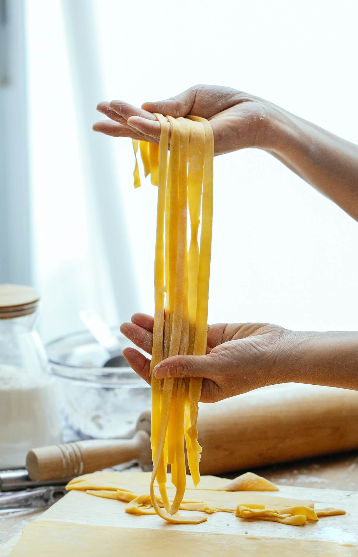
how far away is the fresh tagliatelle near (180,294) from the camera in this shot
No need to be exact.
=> ~30 inches
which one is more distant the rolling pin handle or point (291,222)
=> point (291,222)
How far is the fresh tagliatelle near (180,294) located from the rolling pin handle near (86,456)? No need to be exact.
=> ~9 inches
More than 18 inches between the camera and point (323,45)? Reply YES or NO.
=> YES
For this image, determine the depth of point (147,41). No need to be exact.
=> ~47 inches
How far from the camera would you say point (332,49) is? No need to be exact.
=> ~43 inches
